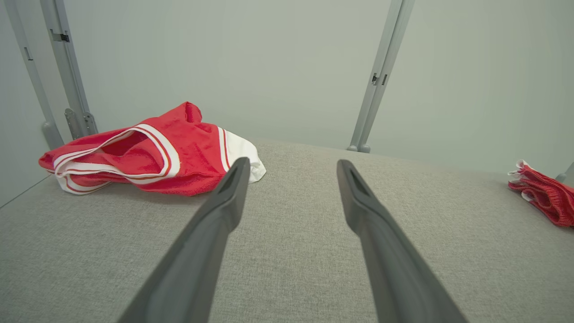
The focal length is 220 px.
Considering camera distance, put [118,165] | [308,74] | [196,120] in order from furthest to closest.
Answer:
[308,74] → [196,120] → [118,165]

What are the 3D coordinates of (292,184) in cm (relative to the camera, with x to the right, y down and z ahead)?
(0.8, 4.5, 32.8)

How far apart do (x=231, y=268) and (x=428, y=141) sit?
33.04 inches

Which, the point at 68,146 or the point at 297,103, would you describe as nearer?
the point at 68,146

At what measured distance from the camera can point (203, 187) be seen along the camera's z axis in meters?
0.263

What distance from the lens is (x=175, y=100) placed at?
0.730m

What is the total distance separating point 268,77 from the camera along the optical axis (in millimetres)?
691

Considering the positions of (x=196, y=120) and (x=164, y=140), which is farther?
(x=196, y=120)

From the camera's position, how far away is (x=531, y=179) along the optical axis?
385 millimetres

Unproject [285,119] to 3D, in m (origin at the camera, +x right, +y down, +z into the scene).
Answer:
(-0.004, -0.121, 0.755)

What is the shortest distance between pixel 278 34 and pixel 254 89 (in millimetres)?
179

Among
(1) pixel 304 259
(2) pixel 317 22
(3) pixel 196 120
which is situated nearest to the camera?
(1) pixel 304 259

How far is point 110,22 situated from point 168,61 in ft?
0.617

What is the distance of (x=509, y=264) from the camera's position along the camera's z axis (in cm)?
24.7

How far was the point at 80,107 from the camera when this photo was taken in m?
0.740

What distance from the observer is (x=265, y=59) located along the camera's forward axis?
0.666 m

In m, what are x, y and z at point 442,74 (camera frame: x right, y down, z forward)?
(0.497, -0.254, 0.685)

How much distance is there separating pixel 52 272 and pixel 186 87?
63.0 centimetres

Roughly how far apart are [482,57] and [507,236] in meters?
0.634

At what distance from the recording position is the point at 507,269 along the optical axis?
0.241 m

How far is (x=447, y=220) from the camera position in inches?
11.80

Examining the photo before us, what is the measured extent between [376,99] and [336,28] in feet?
0.858

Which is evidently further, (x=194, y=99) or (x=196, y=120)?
(x=194, y=99)
